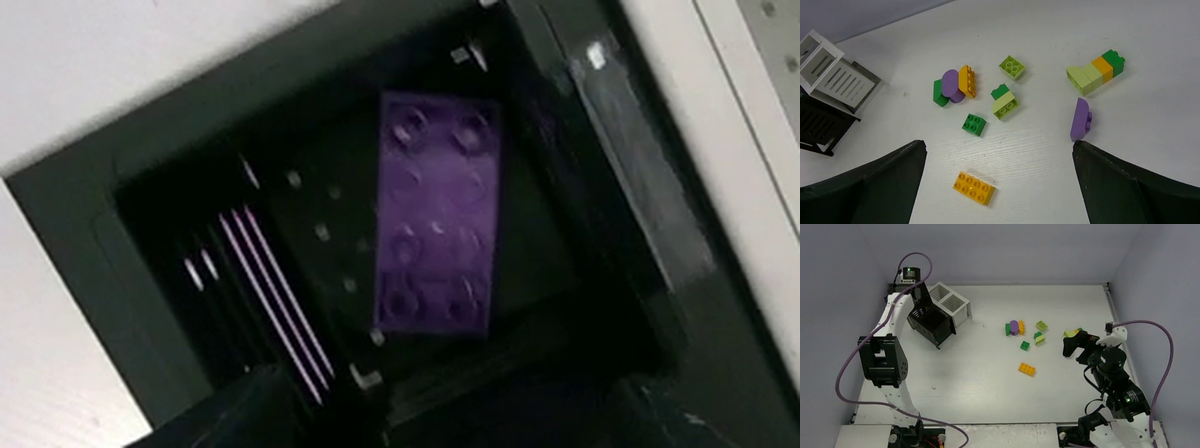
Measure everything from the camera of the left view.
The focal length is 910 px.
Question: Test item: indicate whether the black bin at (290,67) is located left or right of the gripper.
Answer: Left.

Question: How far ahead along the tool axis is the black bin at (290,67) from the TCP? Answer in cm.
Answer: 4.3 cm.

